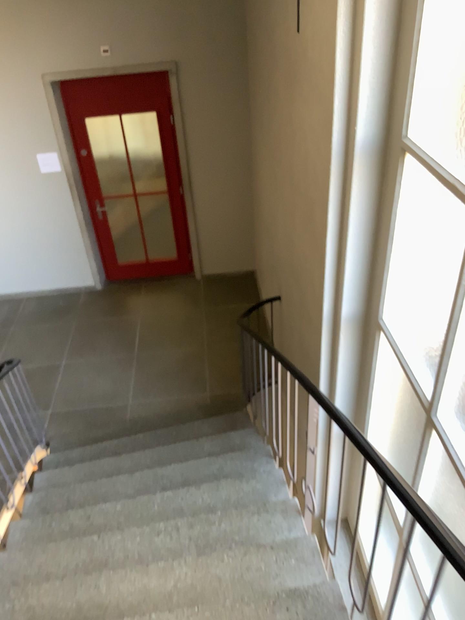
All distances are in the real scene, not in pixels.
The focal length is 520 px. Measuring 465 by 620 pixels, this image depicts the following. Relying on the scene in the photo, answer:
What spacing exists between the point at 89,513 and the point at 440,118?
8.89 ft

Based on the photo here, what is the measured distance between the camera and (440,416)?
193cm

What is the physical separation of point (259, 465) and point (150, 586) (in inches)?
46.1

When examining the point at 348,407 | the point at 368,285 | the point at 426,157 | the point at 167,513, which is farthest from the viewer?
the point at 348,407

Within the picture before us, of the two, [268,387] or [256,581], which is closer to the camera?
[256,581]

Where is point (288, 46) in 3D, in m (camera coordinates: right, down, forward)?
(0.33, -1.50, 3.03)

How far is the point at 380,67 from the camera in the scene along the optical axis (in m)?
2.00

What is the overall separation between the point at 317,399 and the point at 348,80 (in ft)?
4.51

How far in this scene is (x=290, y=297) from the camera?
12.9 ft

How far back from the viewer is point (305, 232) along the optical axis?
285 cm

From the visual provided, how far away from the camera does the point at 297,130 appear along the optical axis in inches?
107

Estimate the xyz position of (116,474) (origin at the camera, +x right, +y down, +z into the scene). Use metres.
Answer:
(-0.77, 1.14, 3.47)

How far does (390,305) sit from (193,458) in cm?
181

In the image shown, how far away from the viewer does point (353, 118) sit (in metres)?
2.11

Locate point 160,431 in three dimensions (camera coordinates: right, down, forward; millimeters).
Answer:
(-569, 1016, 4133)

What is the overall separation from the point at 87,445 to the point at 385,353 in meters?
2.48

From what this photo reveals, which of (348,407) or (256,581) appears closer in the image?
(256,581)

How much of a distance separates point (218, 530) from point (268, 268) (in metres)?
2.63

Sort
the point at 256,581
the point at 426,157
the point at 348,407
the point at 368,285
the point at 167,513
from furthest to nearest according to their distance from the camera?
the point at 348,407, the point at 167,513, the point at 368,285, the point at 256,581, the point at 426,157

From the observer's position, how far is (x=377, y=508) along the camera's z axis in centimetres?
216

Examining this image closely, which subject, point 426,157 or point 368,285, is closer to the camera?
point 426,157

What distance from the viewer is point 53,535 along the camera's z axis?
2.79 meters

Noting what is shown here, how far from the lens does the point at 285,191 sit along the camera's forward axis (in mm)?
3732
